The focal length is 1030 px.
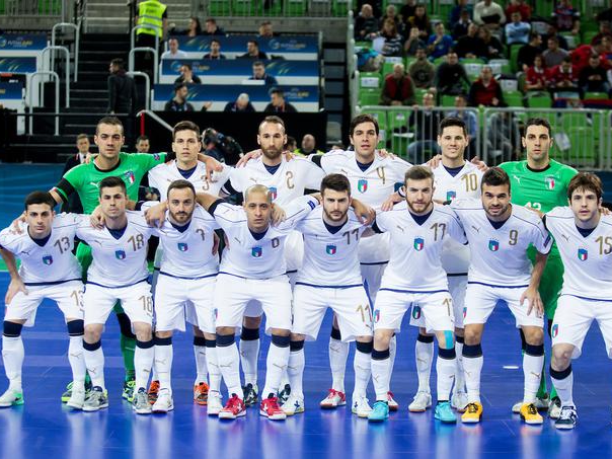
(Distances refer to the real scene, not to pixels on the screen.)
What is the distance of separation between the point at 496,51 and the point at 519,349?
36.8ft

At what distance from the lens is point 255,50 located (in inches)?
795

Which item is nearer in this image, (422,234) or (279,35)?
(422,234)

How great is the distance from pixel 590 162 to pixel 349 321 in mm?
10110

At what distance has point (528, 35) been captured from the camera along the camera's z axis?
2126 centimetres

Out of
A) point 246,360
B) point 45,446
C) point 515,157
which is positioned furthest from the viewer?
point 515,157

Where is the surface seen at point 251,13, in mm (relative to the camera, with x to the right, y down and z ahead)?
(-1220, -4856, 23124)

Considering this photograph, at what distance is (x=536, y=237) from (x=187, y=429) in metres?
3.02

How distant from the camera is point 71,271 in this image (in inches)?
332

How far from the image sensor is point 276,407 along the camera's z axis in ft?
26.2

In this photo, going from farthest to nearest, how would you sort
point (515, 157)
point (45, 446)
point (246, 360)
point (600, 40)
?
1. point (600, 40)
2. point (515, 157)
3. point (246, 360)
4. point (45, 446)

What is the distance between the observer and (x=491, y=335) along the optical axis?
1152 centimetres

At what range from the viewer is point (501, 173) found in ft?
25.7

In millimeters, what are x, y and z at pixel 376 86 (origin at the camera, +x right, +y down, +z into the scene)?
(1314, -2665, 19143)

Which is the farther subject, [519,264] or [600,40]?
[600,40]

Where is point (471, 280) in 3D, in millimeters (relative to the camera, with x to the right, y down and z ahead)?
(1312, 401, 8119)

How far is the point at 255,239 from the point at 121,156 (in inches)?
64.1

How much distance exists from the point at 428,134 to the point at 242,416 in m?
9.56

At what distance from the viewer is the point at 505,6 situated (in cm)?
2255

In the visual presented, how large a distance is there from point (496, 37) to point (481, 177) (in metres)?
13.3

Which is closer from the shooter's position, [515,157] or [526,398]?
[526,398]

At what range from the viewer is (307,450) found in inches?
280

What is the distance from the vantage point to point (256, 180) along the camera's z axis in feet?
28.7
